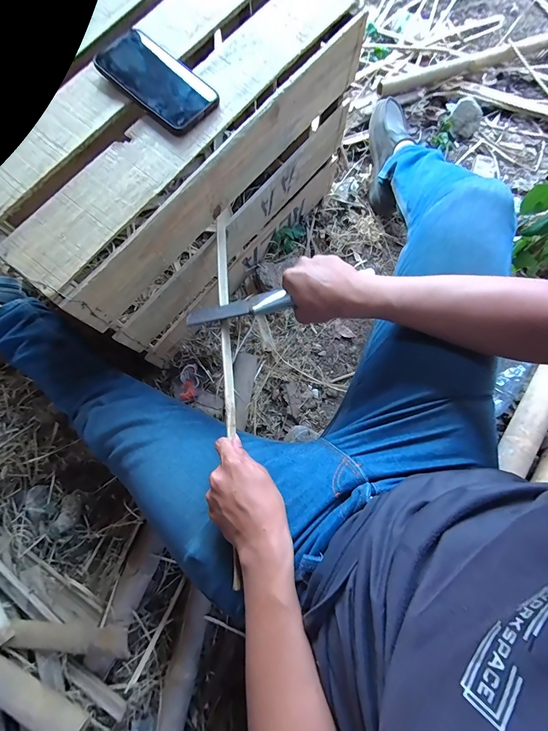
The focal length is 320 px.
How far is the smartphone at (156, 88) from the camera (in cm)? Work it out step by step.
Edge pixels: (111, 44), (202, 119)
Physical size across the line of sight ≈ 15.3 cm
Size in the image = sqrt((202 - 111)^2 + (119 - 44)^2) = 118 px
Depth = focal length * physical size / size in the image = 320 * 15.3 / 118 = 41.5 cm
